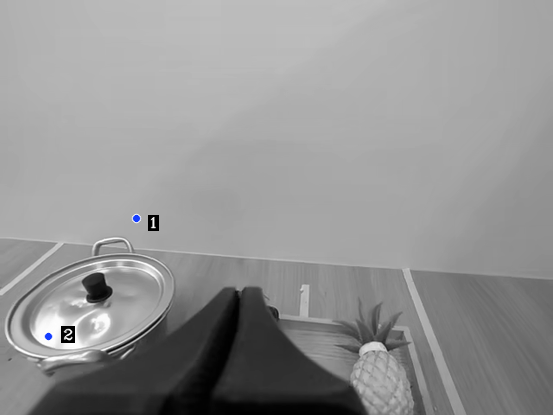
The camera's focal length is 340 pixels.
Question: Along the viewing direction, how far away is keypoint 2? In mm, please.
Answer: 331 millimetres.

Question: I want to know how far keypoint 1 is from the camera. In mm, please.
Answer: 565 millimetres.

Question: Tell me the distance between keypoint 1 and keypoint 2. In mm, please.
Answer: 260 millimetres.

